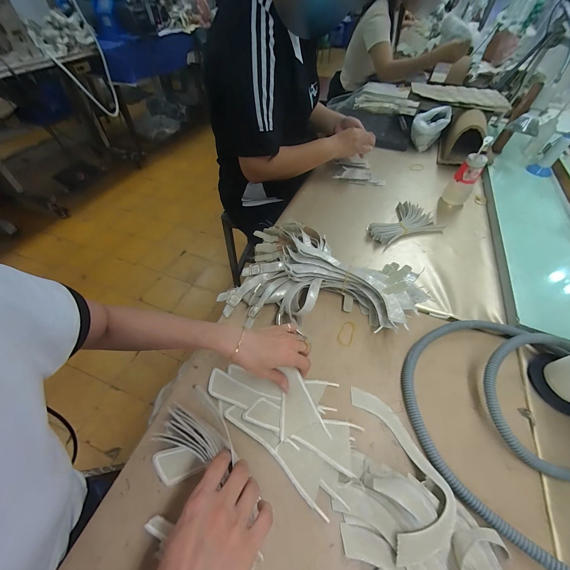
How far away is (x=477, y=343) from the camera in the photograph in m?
0.46

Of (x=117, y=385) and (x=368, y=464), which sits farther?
(x=117, y=385)

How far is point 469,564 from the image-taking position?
278 millimetres

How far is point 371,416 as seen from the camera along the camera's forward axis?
39.0cm

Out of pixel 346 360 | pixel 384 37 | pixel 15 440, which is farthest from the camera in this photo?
pixel 384 37

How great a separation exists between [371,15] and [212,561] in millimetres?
1631

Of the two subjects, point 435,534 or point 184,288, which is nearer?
point 435,534

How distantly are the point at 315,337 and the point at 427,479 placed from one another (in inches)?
9.49

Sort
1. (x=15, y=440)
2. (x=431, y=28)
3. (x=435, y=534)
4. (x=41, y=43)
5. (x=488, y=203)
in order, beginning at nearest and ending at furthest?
1. (x=15, y=440)
2. (x=435, y=534)
3. (x=488, y=203)
4. (x=41, y=43)
5. (x=431, y=28)

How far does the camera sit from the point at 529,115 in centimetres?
71.2

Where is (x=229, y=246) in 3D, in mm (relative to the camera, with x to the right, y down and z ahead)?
(-246, -173, 1144)

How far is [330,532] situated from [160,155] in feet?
7.74

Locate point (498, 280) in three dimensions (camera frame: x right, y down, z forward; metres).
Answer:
(0.469, -0.009, 0.560)

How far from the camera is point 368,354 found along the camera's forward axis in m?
0.45

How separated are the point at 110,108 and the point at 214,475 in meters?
2.81

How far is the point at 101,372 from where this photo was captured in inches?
41.39

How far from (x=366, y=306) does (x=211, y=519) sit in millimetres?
398

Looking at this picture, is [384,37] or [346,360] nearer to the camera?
[346,360]

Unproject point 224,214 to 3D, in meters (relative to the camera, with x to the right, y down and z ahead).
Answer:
(-0.231, -0.269, 0.977)

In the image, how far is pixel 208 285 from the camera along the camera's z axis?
1368 mm

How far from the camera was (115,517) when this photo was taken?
30.8 cm

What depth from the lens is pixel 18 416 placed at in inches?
7.32

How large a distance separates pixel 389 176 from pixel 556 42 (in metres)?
0.65
